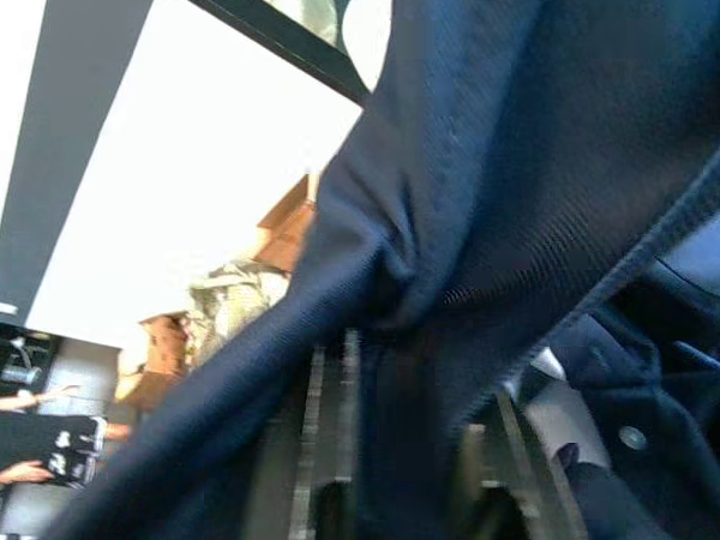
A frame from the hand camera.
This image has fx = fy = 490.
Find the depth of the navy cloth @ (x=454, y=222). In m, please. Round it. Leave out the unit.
0.08
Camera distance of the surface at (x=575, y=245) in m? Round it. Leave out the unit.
0.07
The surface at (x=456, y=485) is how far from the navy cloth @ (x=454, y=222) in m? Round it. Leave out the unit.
0.04
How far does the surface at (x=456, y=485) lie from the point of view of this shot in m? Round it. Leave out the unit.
0.07
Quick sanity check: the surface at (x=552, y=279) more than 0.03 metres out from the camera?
Yes.
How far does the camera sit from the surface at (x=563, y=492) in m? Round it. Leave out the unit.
0.06
